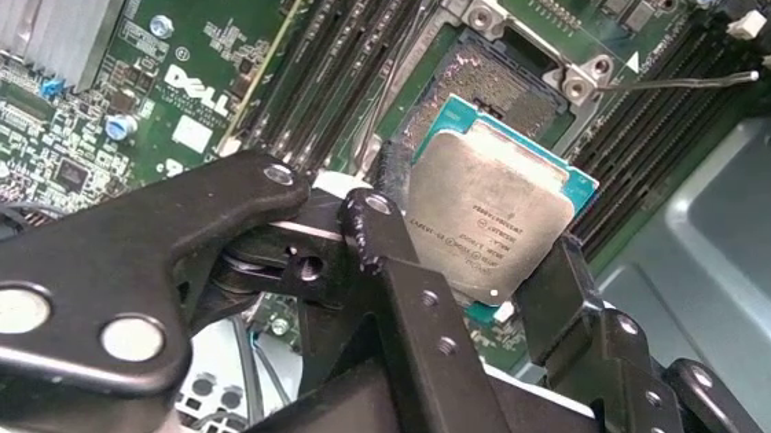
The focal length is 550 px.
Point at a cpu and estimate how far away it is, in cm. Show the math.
Position in the image: (488, 226)
Edge pixels: (413, 165), (550, 250)
Apparent size = √((550 - 413)² + (250 - 165)²) = 161 px
True size ≈ 4.3 cm
Depth = focal length · true size / apparent size = 550 · 4.3 / 161 = 14.7 cm
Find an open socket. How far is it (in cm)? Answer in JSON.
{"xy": [516, 61], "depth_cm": 21.3}
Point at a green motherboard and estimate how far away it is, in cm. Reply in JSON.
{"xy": [153, 96], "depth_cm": 21.8}
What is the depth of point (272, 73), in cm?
21.1
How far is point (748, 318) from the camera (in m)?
0.18
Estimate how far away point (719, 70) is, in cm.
21.7
